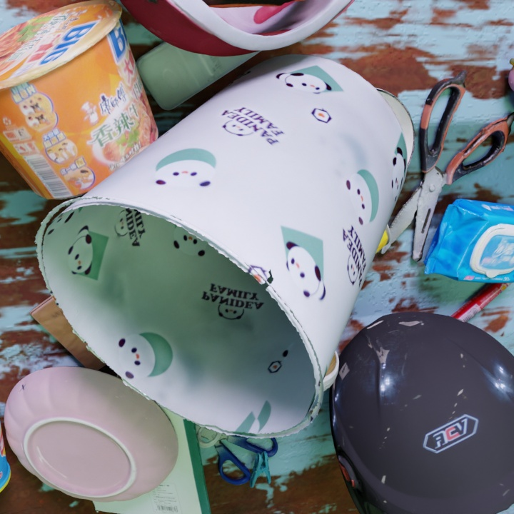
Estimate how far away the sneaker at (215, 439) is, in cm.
72.3
